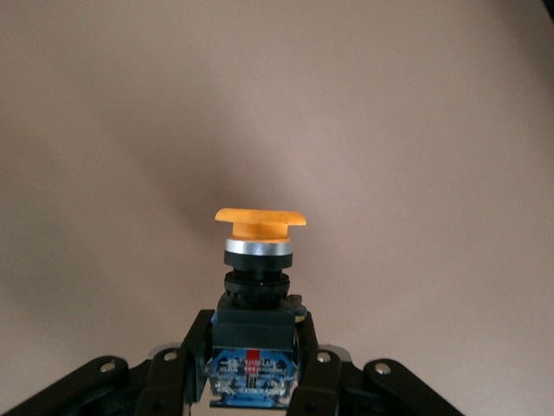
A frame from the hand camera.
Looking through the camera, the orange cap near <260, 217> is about 14.8 cm away.
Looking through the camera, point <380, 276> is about 36.6 cm away.
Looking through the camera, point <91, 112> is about 32.8 cm away.
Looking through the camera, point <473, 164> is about 34.9 cm away.
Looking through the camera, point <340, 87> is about 33.2 cm away.
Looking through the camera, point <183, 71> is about 32.5 cm away.
